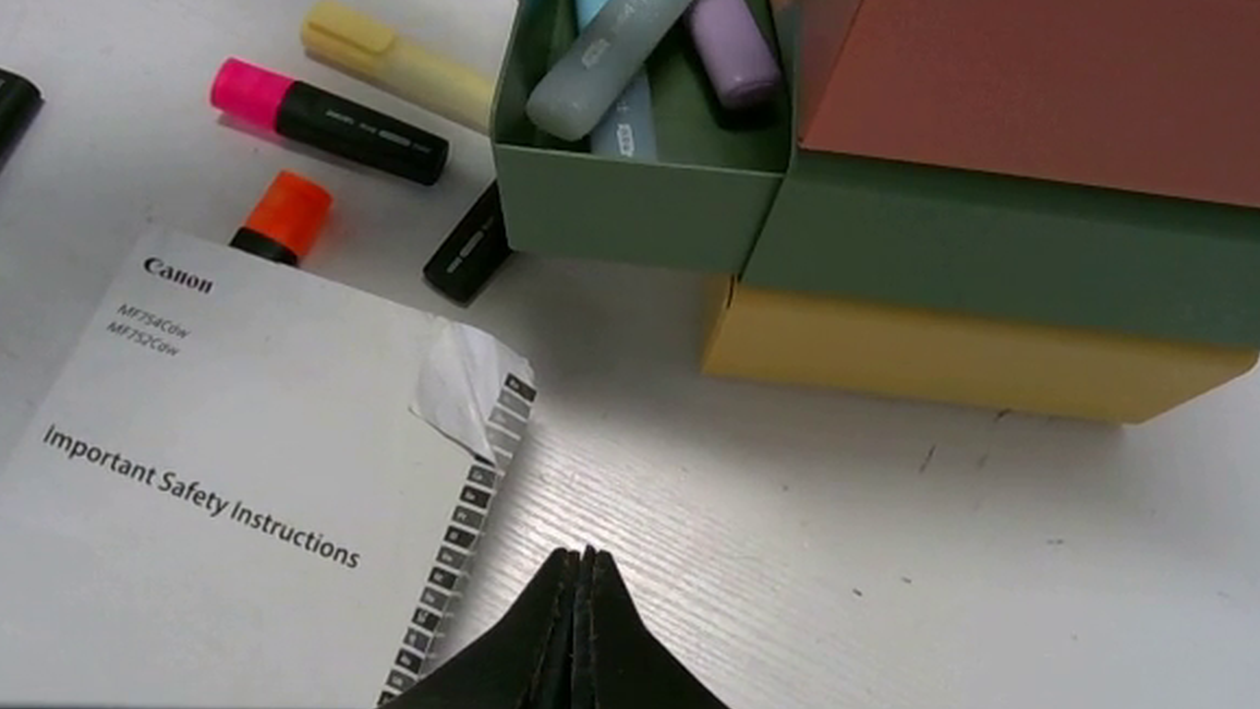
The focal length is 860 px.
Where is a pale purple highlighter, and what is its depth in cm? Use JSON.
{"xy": [735, 51], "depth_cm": 30.0}
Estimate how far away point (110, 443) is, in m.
0.323
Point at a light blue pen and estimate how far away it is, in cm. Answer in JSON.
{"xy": [633, 116], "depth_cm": 29.8}
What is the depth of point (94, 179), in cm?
37.2
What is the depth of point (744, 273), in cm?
28.4
